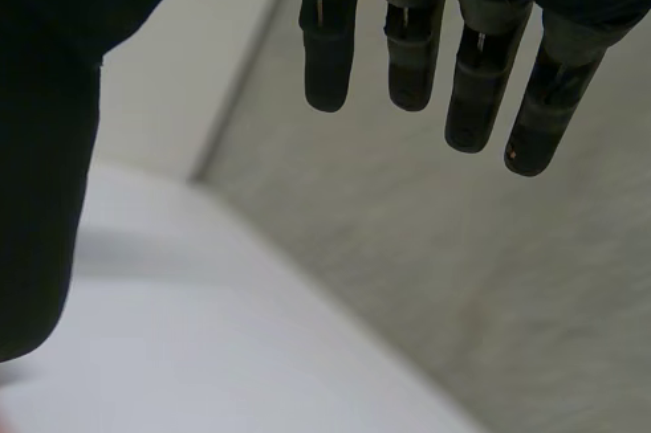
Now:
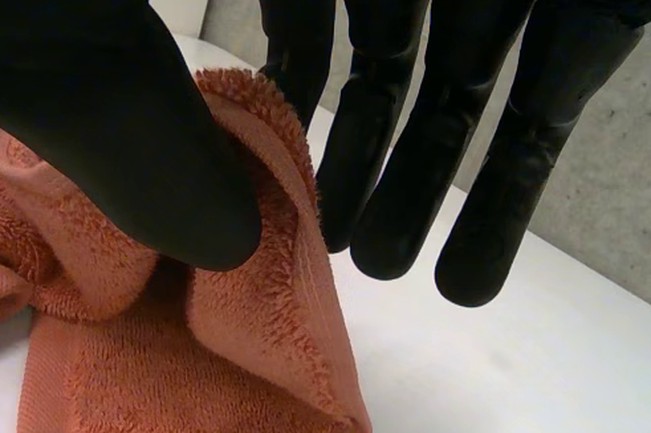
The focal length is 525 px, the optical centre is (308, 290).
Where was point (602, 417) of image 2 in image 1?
out of view
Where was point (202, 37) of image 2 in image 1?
[198, 177]
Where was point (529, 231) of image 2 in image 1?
[465, 417]
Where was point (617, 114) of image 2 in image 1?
[546, 325]
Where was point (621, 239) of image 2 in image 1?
out of view
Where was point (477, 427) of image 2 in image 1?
out of view
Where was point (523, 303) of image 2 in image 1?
out of view
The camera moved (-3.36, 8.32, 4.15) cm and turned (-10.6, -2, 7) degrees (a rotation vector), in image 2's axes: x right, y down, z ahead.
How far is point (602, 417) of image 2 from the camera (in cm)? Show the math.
Match in image 1: out of view, so can't triangulate
Estimated depth ≈ 31.7 cm
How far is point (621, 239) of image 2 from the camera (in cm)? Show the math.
Match in image 1: out of view, so can't triangulate
Estimated depth ≈ 57.5 cm
